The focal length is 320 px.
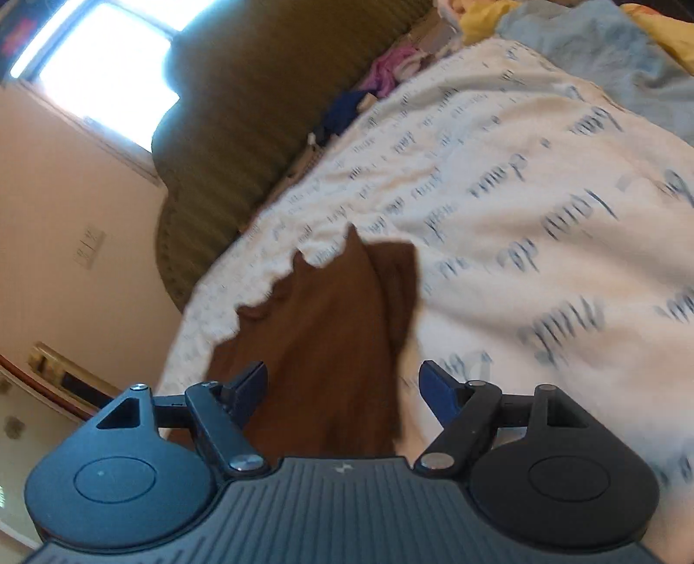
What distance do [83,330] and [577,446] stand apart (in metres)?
1.493

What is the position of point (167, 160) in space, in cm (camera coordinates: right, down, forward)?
(-67.6, -50.3, 101.7)

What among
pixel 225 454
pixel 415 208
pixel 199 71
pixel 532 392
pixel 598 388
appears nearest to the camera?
pixel 225 454

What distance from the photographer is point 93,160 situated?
92.6 centimetres

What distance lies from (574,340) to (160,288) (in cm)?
132.6

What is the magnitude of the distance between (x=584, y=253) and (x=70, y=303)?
1.508 m

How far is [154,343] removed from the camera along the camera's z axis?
1159mm

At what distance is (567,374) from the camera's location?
0.331 ft

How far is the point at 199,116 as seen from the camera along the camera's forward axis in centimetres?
101.7

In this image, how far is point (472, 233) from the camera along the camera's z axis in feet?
0.594

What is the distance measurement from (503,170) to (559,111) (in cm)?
6.0

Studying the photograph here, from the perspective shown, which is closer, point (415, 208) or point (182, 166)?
point (415, 208)

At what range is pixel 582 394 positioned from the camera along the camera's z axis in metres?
0.092

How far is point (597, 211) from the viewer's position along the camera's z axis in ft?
0.361

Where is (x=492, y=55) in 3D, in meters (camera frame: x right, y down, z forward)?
(0.148, -0.241, 0.237)

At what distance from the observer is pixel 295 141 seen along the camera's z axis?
1190mm

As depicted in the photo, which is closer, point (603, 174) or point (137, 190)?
point (603, 174)
